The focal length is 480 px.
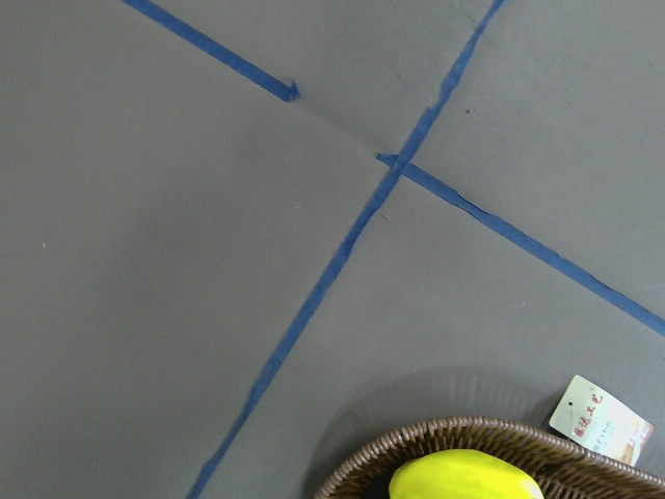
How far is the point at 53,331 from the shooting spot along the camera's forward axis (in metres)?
0.34

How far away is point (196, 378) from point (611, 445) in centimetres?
30.0

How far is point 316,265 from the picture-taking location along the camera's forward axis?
343 millimetres

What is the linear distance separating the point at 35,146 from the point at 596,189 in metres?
0.40

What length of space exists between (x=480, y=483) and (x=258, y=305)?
0.18 meters

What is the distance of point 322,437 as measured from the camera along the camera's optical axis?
0.35 meters

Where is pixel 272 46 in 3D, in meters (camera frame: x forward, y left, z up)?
(0.338, 0.043, 0.142)

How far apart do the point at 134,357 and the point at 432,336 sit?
8.42 inches

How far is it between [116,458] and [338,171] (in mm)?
260

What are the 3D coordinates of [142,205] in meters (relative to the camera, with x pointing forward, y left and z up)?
(0.339, 0.135, 0.030)

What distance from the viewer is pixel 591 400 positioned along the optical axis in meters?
0.34

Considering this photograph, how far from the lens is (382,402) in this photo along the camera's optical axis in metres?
0.35

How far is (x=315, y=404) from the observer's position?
34.6cm

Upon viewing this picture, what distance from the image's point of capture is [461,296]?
1.135 ft

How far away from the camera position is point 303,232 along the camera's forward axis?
0.34 m

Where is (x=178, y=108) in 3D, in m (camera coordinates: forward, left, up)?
(0.338, 0.109, 0.098)

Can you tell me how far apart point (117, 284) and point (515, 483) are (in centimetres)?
29.0

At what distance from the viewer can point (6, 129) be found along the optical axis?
336mm
